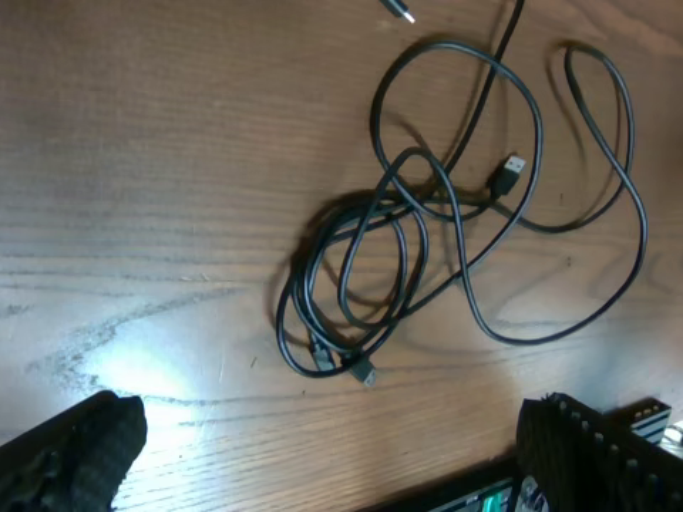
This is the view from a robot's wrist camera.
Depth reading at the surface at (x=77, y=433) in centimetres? Approx. 7.7 centimetres.
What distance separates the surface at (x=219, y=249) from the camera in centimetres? Approx. 24.9 centimetres.
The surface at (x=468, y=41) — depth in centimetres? Approx. 29.3 centimetres.
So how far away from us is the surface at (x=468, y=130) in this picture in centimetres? Approx. 31.0 centimetres.
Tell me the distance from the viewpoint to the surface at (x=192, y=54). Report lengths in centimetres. Approx. 21.5 centimetres.
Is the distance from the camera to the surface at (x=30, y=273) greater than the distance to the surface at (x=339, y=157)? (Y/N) N.
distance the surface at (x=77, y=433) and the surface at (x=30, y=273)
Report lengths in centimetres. Approx. 16.3 centimetres.
